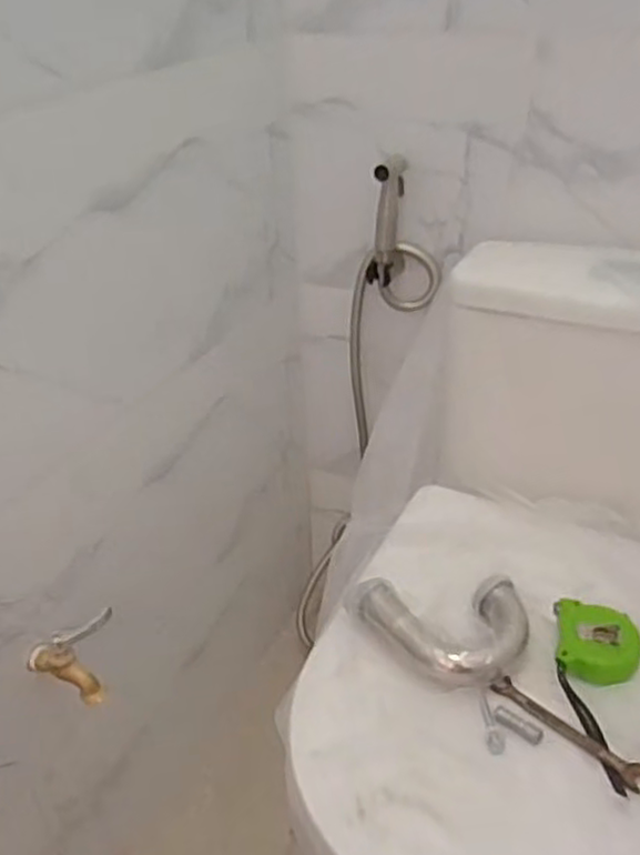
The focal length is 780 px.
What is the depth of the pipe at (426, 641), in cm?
68.4
